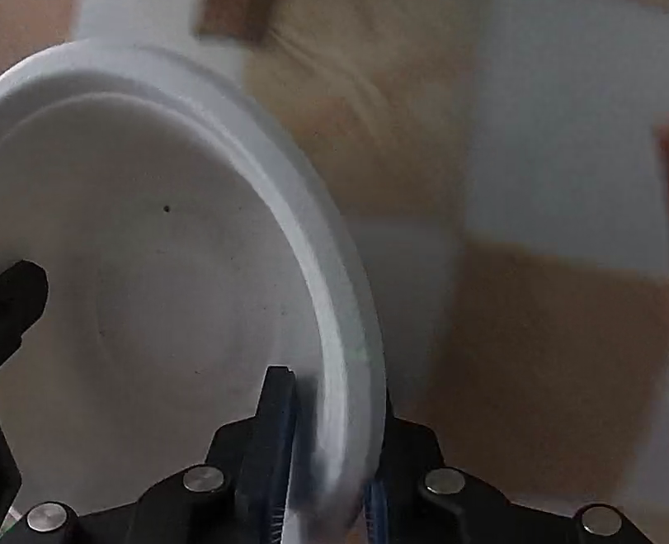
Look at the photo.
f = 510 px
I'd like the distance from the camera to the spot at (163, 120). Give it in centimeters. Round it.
Around 10 centimeters.
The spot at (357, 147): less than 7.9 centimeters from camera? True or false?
False.
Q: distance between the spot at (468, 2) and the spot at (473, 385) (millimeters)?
Around 90 millimeters.
